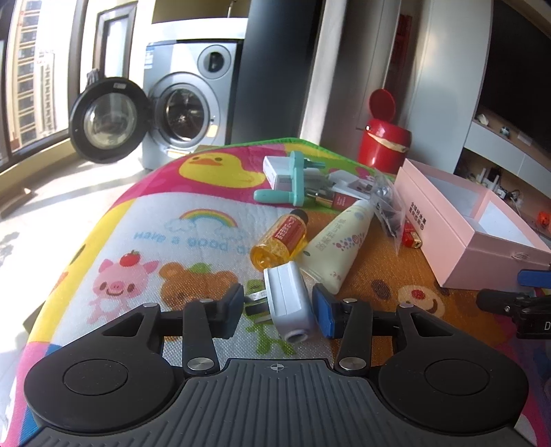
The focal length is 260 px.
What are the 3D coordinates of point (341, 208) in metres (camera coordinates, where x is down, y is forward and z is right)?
(-0.022, 0.302, 0.077)

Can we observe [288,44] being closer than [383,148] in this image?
Yes

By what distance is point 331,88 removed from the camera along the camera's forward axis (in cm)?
106.0

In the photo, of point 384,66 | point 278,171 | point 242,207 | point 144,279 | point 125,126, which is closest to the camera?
point 144,279

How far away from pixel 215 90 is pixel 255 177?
3.440 ft

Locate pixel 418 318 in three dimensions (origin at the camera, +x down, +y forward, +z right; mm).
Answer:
(34, 82, 53)

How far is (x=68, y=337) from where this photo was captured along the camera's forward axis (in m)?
0.117

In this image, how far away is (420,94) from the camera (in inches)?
50.31

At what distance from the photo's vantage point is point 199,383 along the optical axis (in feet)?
0.171

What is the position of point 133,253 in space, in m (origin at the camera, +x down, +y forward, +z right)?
(0.022, 0.191, -0.119)

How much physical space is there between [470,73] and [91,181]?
99.45 inches

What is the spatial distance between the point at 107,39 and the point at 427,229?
209.8 centimetres

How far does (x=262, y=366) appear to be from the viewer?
2.37 inches

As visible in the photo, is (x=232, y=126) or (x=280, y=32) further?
(x=232, y=126)

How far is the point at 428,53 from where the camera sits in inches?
43.88

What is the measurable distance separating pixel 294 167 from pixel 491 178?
2.237m

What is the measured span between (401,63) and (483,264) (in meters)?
1.811

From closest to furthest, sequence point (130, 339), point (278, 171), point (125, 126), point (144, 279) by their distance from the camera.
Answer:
1. point (130, 339)
2. point (144, 279)
3. point (278, 171)
4. point (125, 126)

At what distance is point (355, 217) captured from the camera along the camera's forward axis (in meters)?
0.254

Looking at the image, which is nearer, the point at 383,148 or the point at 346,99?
the point at 383,148

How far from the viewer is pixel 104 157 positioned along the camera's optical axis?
1189 mm

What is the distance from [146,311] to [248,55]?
1.279 metres

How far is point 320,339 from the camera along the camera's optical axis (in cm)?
15.9
